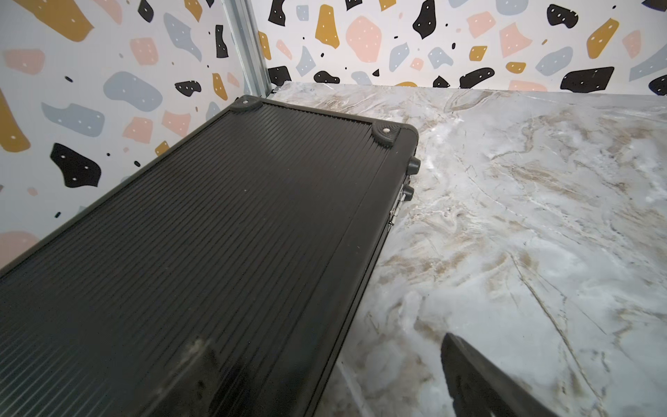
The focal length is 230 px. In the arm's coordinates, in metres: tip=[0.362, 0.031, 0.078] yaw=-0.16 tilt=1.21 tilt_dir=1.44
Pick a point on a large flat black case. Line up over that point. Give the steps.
Large flat black case: at (217, 252)
Where the gripper would land: (333, 363)
Offset right in the picture ≈ -0.071 m
Offset up in the picture ≈ 0.056 m
Picture right, in the arm's axes = (cos(yaw), sin(yaw)) = (cos(-0.16), sin(-0.16)) = (0.987, -0.159)
Picture up, in the arm's axes = (-sin(yaw), cos(yaw)) = (0.159, 0.987)
Move = offset right × picture right + offset up × picture up = -0.071 × (0.987, -0.159) + 0.056 × (0.159, 0.987) = (-0.061, 0.067) m
Target = tip + move = (0.362, 0.031) + (-0.061, 0.067) = (0.301, 0.098) m
Distance to move = √((-0.061)² + 0.067²) = 0.091 m
Lined up to begin with (within 0.02 m)? 0.091 ≥ 0.02, so no
